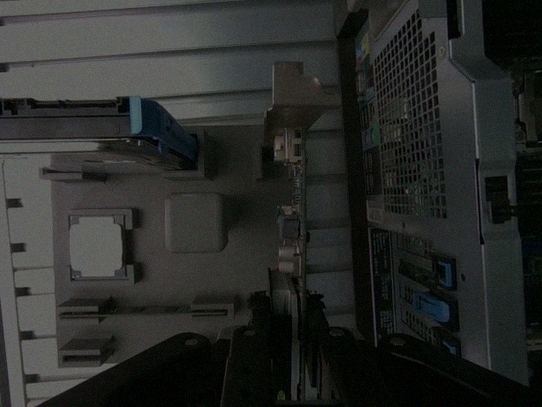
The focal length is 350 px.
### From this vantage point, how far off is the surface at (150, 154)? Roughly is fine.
Around 18 centimeters

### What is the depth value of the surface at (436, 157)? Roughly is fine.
Around 18 centimeters

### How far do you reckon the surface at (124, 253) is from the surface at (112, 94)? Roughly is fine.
Around 14 centimeters

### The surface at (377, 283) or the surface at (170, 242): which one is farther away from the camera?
The surface at (377, 283)

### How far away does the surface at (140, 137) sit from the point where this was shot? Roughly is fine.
Around 16 centimeters

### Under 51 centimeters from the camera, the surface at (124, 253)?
Yes

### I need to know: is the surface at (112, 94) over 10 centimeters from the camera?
Yes

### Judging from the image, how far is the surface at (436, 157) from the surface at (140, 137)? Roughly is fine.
Around 14 centimeters

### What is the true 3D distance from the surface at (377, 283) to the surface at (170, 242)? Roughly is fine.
Around 20 centimeters

